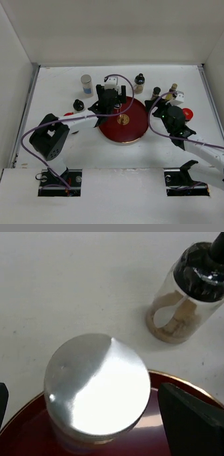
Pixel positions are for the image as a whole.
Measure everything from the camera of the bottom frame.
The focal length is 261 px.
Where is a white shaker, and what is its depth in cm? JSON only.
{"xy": [96, 386], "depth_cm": 13.8}
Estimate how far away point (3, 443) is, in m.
0.25
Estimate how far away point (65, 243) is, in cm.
37.8
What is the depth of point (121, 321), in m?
0.34
